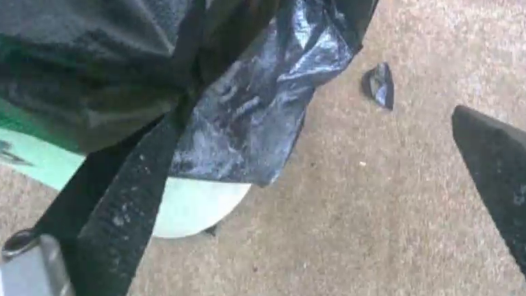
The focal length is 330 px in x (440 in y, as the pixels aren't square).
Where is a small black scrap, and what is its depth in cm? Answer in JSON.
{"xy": [378, 87], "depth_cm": 41.9}
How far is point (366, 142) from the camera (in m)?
0.396
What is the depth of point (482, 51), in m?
0.435
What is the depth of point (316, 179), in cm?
38.5
